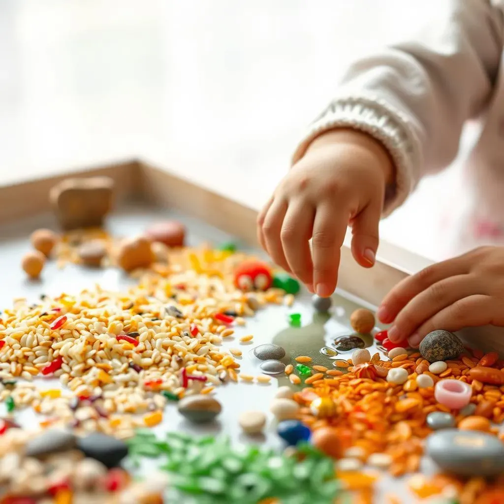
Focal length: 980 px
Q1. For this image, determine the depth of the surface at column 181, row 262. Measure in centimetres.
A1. The depth of the surface at column 181, row 262 is 68 centimeters.

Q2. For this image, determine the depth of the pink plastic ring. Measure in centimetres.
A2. The depth of the pink plastic ring is 49 centimeters.

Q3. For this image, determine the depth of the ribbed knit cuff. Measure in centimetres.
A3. The depth of the ribbed knit cuff is 61 centimeters.

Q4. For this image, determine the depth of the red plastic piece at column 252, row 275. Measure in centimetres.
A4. The depth of the red plastic piece at column 252, row 275 is 63 centimeters.

